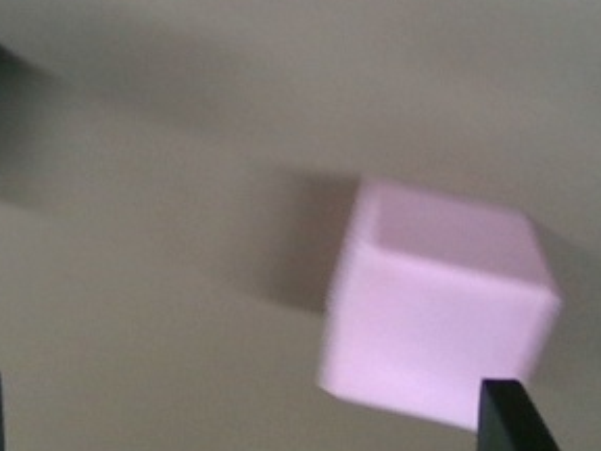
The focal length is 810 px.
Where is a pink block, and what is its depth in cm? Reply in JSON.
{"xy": [445, 299], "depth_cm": 26.0}
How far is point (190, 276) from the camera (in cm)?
33.9
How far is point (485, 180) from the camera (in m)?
0.313
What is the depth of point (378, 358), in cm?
26.9
